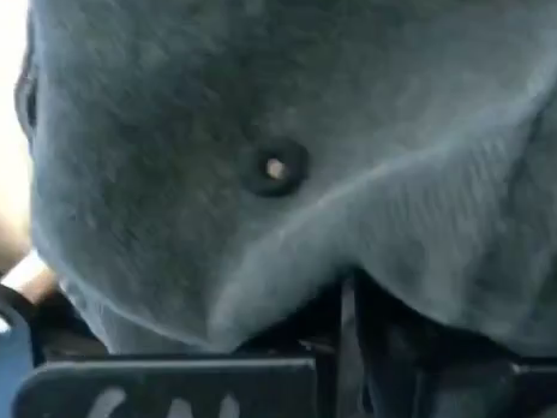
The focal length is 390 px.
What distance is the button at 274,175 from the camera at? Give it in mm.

Approx. 84 millimeters

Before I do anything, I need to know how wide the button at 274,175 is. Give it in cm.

Approx. 1.4 centimeters

